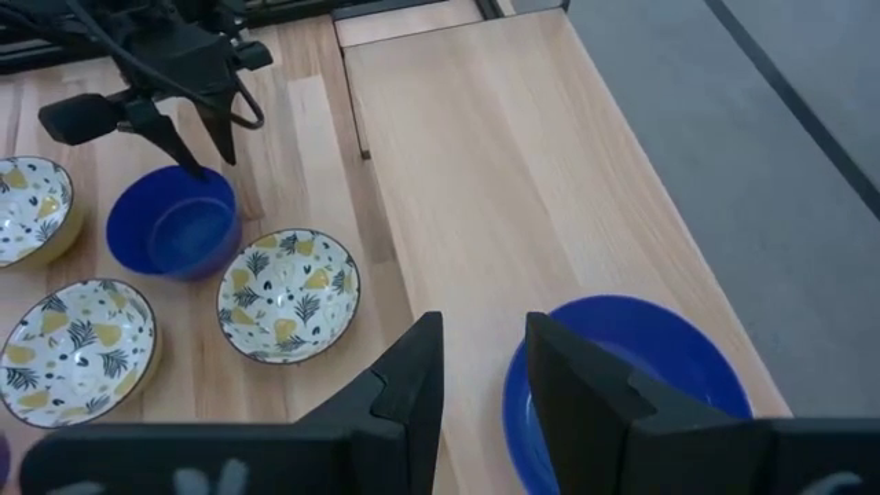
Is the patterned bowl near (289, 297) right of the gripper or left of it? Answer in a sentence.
To line up with the patterned bowl near (289, 297), the gripper must shift left.

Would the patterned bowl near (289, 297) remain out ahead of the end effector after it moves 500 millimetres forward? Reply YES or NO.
NO

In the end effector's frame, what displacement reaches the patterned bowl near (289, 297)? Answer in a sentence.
In the gripper's frame, the offset from the fingertips to the patterned bowl near (289, 297) is 156 millimetres to the left, 136 millimetres down and 284 millimetres forward.

